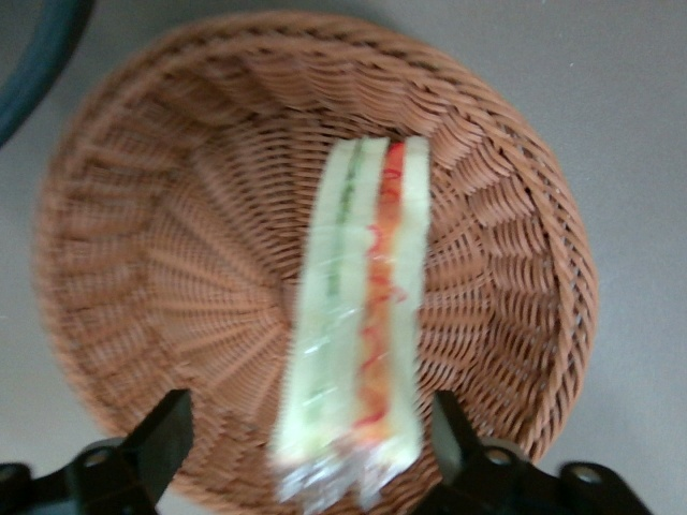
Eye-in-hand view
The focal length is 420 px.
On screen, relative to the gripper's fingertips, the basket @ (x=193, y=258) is higher.
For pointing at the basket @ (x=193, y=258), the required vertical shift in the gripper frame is up.
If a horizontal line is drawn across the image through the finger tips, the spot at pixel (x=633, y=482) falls below it.
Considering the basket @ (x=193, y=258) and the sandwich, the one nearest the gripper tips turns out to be the sandwich.
